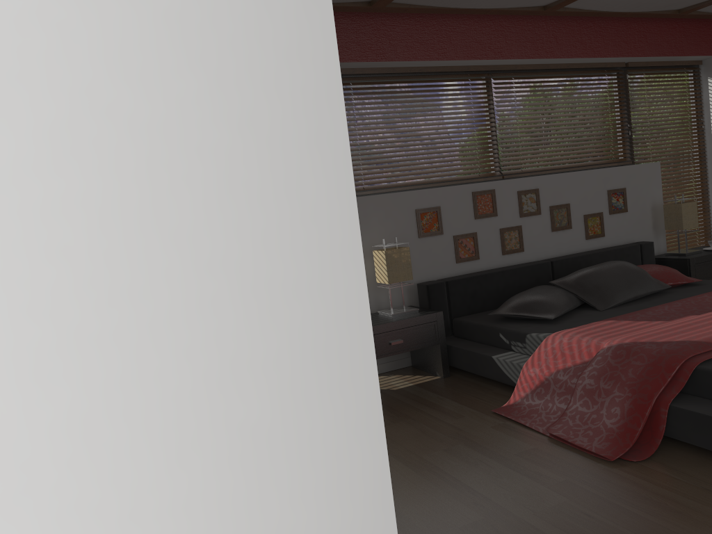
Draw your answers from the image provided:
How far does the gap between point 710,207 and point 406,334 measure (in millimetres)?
3934

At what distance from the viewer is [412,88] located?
15.1 ft

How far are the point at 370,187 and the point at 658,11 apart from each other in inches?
109

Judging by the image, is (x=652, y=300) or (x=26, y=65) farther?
(x=652, y=300)

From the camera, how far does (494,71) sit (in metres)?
4.88

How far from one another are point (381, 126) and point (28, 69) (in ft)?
13.8

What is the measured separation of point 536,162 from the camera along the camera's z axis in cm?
512

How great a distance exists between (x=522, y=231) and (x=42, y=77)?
4529 mm

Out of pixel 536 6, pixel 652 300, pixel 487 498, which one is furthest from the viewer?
pixel 536 6

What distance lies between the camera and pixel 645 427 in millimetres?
2547

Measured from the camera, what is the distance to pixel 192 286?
41 centimetres

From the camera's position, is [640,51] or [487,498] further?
[640,51]

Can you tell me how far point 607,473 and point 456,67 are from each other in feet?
10.7

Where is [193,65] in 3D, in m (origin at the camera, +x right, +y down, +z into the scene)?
(-0.11, -0.13, 0.41)

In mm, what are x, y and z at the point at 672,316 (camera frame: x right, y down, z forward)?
(1722, 267, 3353)

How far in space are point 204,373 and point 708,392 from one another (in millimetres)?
2623

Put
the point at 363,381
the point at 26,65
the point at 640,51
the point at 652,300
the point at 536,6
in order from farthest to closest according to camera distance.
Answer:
1. the point at 640,51
2. the point at 536,6
3. the point at 652,300
4. the point at 363,381
5. the point at 26,65

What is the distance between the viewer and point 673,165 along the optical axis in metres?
5.72

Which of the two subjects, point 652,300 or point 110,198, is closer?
point 110,198

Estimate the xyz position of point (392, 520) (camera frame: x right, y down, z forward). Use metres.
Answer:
(0.03, 0.20, 0.48)

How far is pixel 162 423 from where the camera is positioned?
410 millimetres

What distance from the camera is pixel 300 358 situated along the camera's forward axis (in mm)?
448

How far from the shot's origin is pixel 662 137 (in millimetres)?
5618
